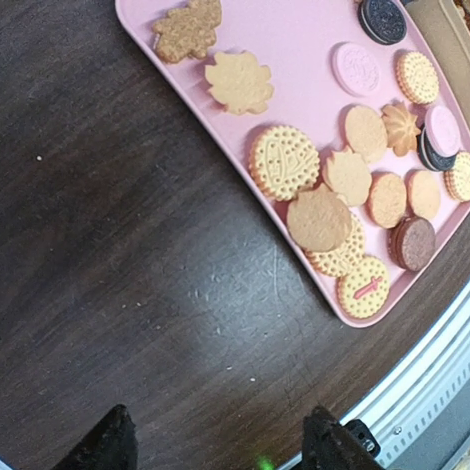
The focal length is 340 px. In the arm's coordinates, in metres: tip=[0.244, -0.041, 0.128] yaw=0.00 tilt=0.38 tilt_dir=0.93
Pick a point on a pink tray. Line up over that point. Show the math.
Pink tray: pixel (292, 35)
Spot straight below the gripper: (174, 310)
Gap right in the image ≈ 0.081 m
Gap up in the image ≈ 0.190 m
Image right, in the arm's axes = (cos(yaw), sin(yaw)) = (cos(0.00), sin(0.00)) = (1.000, 0.000)
Image up, in the arm's axes = (-sin(yaw), cos(yaw)) = (0.000, 1.000)
Move = gap right × image right + gap up × image up = 0.081 × (1.000, 0.000) + 0.190 × (0.000, 1.000) = (0.081, 0.190) m
New position = tip + move = (0.244, -0.041) + (0.081, 0.190) = (0.325, 0.149) m
Length of the move = √(0.081² + 0.190²) = 0.207 m
Lined up already (within 0.02 m)? 0.207 ≥ 0.02, so no
